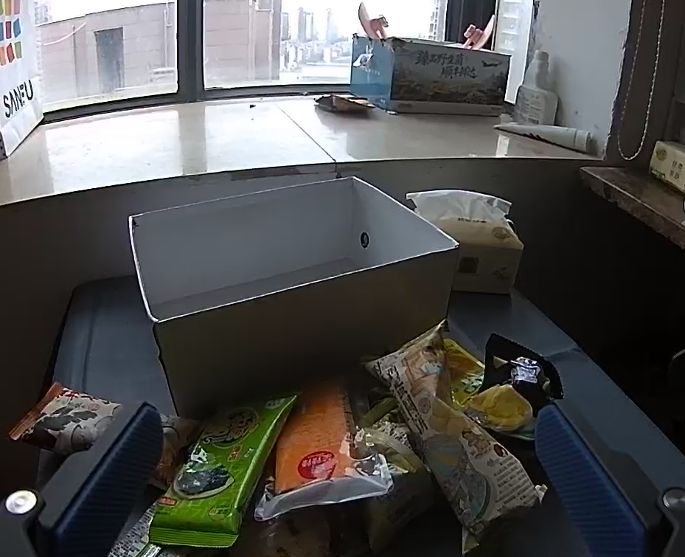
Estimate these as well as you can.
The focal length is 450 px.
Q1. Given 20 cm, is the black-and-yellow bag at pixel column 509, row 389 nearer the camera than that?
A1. nope

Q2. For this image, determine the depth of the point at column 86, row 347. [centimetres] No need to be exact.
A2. about 45 cm

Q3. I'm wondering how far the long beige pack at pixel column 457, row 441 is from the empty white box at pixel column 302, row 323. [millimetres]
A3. about 162 mm

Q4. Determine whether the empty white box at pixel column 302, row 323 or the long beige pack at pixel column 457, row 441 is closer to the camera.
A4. the long beige pack

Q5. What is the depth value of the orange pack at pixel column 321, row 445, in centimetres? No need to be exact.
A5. about 30 cm

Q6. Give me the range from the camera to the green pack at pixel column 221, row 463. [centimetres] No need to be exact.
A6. about 29 cm

